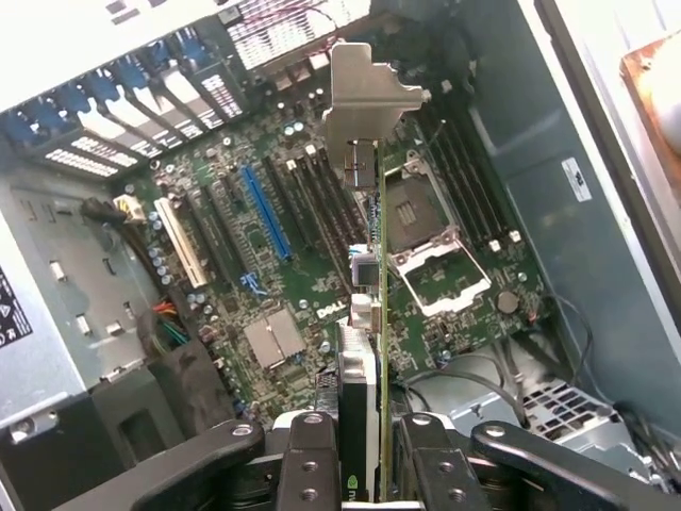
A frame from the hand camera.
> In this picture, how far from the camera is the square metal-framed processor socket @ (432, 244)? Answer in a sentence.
The photo places the square metal-framed processor socket @ (432, 244) at a depth of 15.1 in.
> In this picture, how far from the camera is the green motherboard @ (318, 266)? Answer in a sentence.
The photo places the green motherboard @ (318, 266) at a depth of 15.2 in.
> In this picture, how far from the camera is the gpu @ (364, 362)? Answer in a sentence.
The photo places the gpu @ (364, 362) at a depth of 5.2 in.
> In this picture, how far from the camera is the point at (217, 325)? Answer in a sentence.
The photo places the point at (217, 325) at a depth of 15.3 in.
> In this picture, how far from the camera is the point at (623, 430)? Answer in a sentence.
The photo places the point at (623, 430) at a depth of 12.3 in.
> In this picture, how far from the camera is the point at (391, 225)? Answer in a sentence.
The photo places the point at (391, 225) at a depth of 15.2 in.
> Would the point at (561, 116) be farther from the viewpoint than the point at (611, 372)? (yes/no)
no
